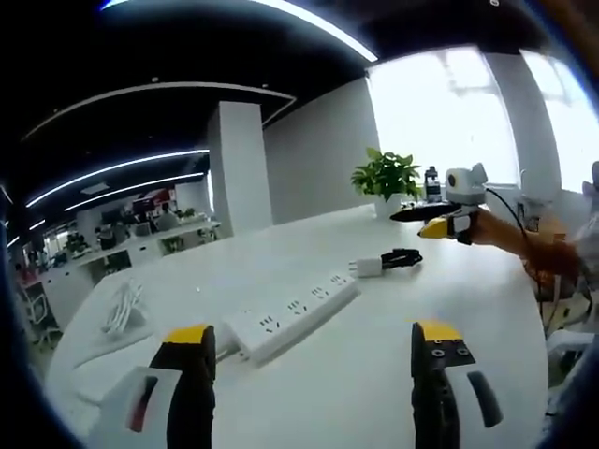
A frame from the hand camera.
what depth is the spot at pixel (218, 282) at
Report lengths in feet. Around 1.4 feet.
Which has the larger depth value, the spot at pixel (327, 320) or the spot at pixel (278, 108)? The spot at pixel (278, 108).
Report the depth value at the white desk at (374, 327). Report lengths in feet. Around 0.7 feet.
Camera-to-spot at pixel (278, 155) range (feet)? Around 11.5 feet.
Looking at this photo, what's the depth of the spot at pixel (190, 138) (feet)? Around 11.1 feet.
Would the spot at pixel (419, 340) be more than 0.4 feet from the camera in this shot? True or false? False.
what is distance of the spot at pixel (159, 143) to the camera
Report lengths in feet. Around 10.0 feet.
